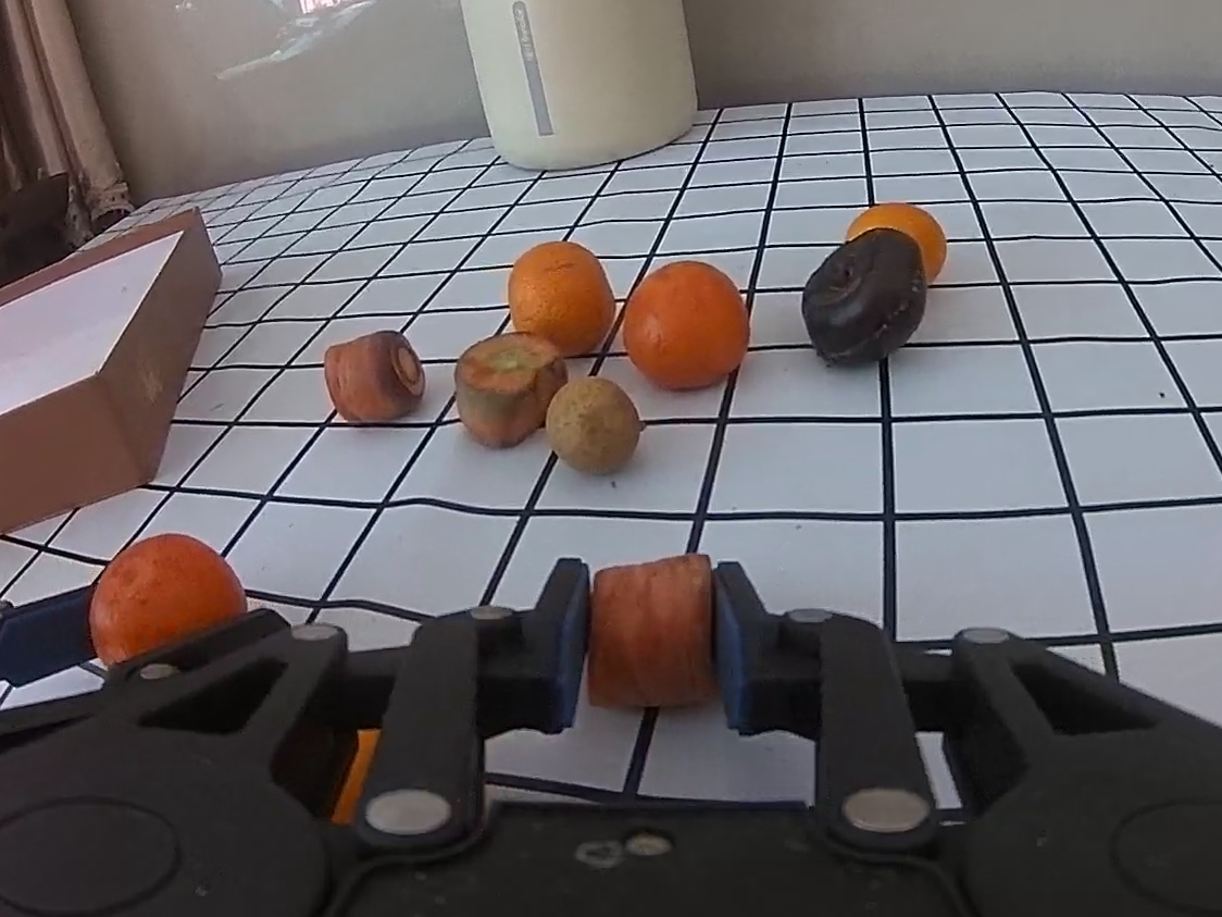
If the wrist camera were aimed at the dark wrinkled fruit @ 863,296, which way should it pan to aim at the carrot chunk, left or right?
Answer:
left
After rotating the image 360 degrees, is the dark wrinkled fruit @ 863,296 on the left or right of the carrot chunk?
Answer:
right
Which would a tape measure from the camera show a smaller reading for, the carrot chunk or the dark wrinkled fruit @ 863,296?
Answer:
the carrot chunk
Does the carrot chunk fail to be nearer the lens than the dark wrinkled fruit @ 863,296?
Answer:
no
